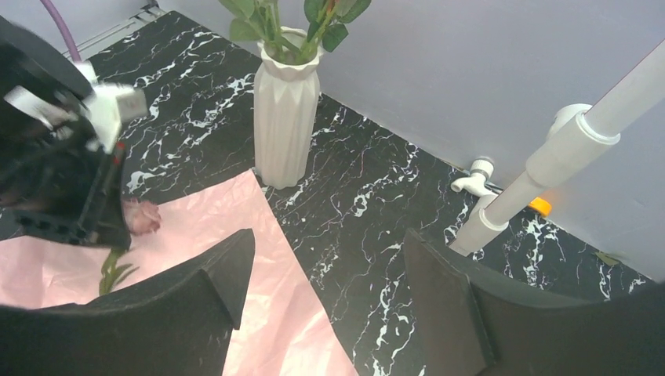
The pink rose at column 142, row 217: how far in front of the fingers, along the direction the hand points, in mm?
166
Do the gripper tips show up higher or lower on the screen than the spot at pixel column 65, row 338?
higher
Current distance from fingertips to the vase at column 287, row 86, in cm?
26.7
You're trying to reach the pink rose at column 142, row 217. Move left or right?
left
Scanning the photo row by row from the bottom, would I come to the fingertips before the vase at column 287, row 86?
yes
